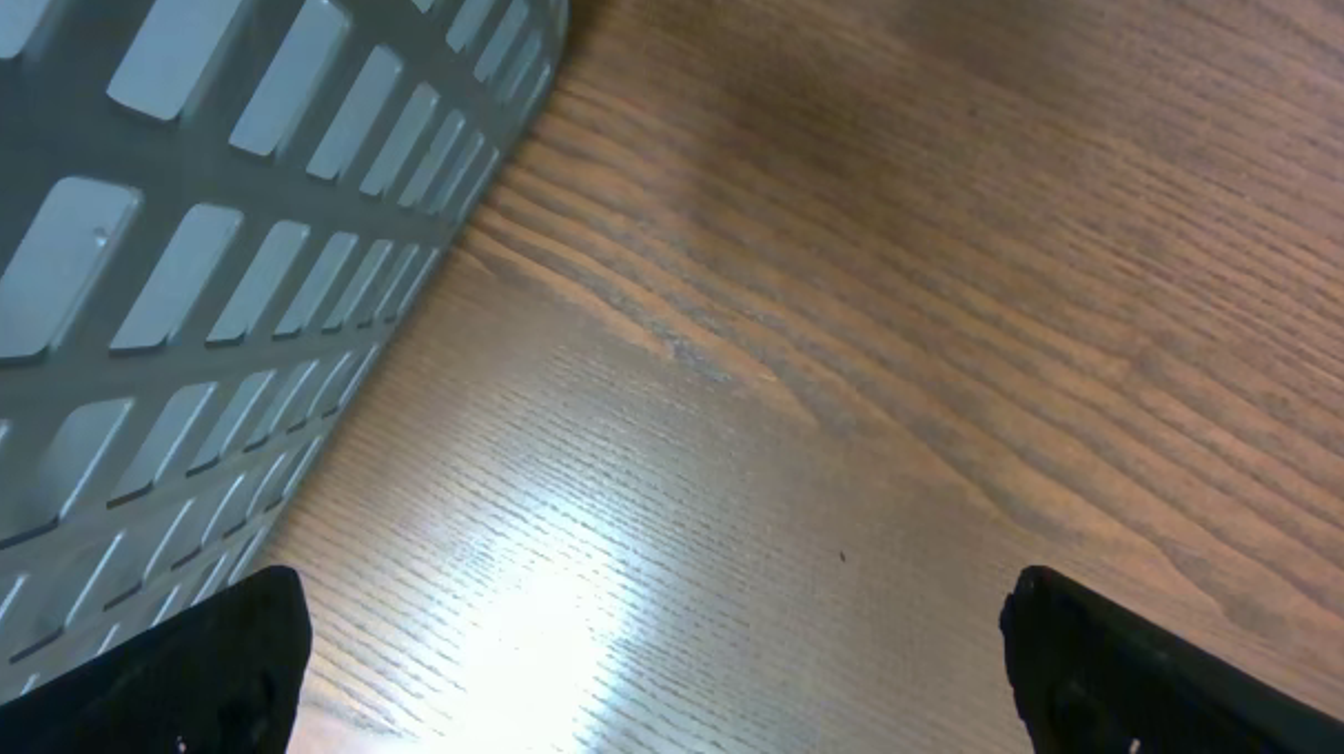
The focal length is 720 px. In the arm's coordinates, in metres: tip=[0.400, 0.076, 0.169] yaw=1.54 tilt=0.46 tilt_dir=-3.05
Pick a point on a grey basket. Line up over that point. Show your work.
Grey basket: at (231, 120)
Going straight down, the gripper lands at: (673, 443)
Error right in the picture ~ -0.061 m
Error up in the picture ~ 0.067 m
Picture right, in the arm's axes = (cos(yaw), sin(yaw)) = (cos(1.54), sin(1.54)) = (0.031, 1.000)
Picture up, in the arm's axes = (-sin(yaw), cos(yaw)) = (-1.000, 0.031)
Move = error right * picture right + error up * picture up = -0.061 * (0.031, 1.000) + 0.067 * (-1.000, 0.031) = (-0.069, -0.059) m
New position = tip + move = (0.400, 0.076) + (-0.069, -0.059) = (0.331, 0.017) m
Length of the move = sqrt((-0.069)**2 + (-0.059)**2) = 0.091 m
Lined up before the move (within 0.02 m)? 0.091 >= 0.02, so no
